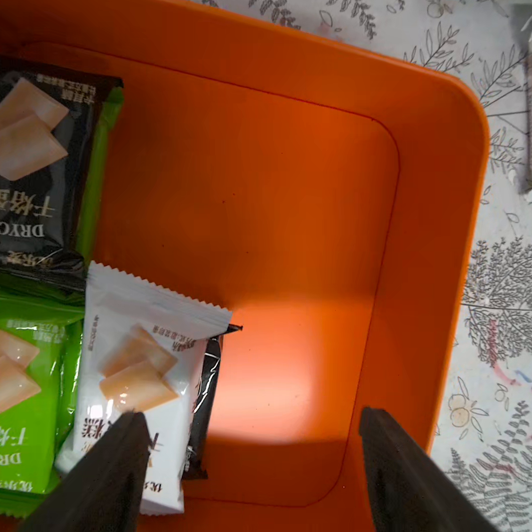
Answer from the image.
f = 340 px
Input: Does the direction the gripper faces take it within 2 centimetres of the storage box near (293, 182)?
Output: No
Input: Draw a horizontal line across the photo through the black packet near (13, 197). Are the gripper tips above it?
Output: No
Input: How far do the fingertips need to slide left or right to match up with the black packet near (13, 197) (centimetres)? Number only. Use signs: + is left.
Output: 8.3
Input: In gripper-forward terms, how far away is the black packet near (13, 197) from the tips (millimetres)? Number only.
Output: 50
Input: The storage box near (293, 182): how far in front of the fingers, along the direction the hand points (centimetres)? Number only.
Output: 8.8
